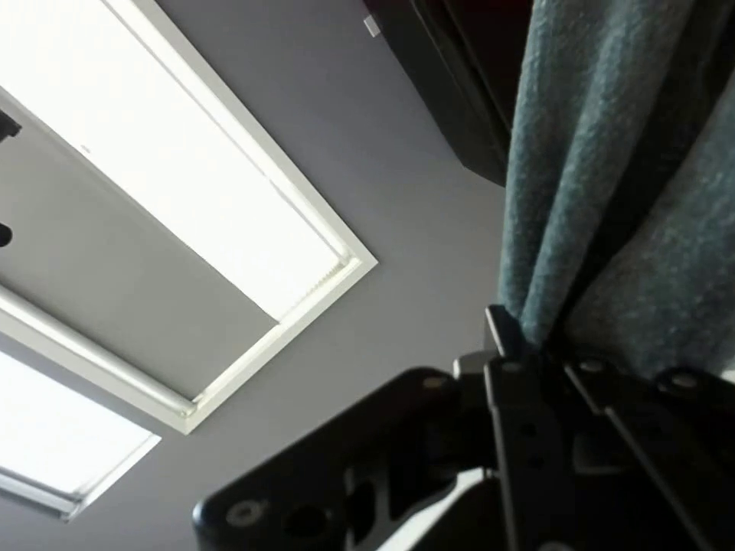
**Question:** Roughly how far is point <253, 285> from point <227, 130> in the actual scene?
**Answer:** It's about 0.73 m.

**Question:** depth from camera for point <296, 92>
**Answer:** It's roughly 2.30 m from the lens.

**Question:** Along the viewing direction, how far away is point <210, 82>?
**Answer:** That's 2.18 m.

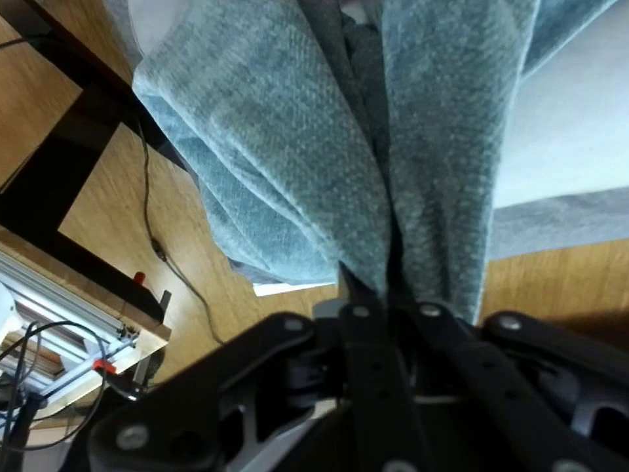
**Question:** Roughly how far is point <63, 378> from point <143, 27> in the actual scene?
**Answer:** It's about 0.64 m.

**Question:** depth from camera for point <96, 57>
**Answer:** It's roughly 1.11 m from the lens.

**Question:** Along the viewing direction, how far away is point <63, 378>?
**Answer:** That's 0.85 m.

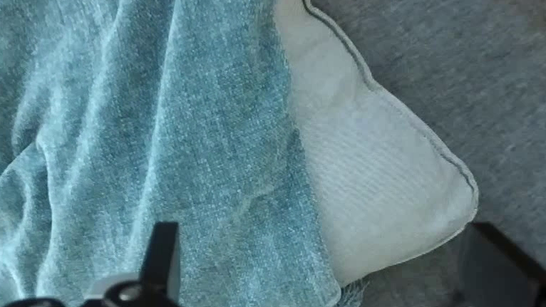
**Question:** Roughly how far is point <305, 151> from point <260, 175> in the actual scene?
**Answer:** It's about 0.05 m.

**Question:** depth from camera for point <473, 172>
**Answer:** It's roughly 0.58 m from the lens.

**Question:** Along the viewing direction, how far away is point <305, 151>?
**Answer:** That's 0.45 m.

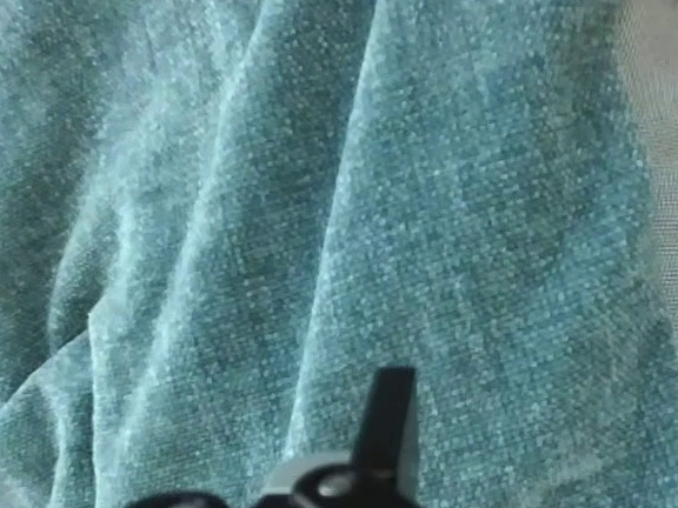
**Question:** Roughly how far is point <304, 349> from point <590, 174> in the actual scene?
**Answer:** It's about 0.12 m.

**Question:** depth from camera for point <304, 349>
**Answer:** It's roughly 0.31 m from the lens.

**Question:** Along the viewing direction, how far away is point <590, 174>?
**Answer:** That's 0.27 m.

